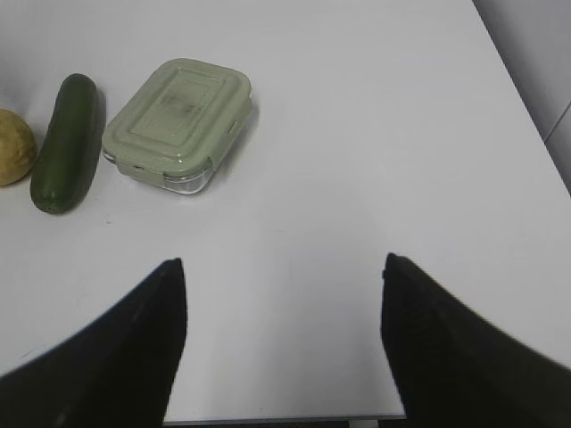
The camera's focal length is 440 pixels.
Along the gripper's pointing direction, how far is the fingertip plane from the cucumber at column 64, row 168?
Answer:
It's 28.6 cm.
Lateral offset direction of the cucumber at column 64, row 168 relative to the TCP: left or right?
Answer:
Left for the cucumber at column 64, row 168.
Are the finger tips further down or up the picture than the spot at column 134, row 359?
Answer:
The finger tips are further up in the picture.
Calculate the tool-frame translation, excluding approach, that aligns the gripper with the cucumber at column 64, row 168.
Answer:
It's 19.6 cm to the left and 7.0 cm down in the gripper's frame.
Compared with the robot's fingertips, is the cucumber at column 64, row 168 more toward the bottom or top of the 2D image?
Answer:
The cucumber at column 64, row 168 is closer to the top edge than the robot's fingertips.
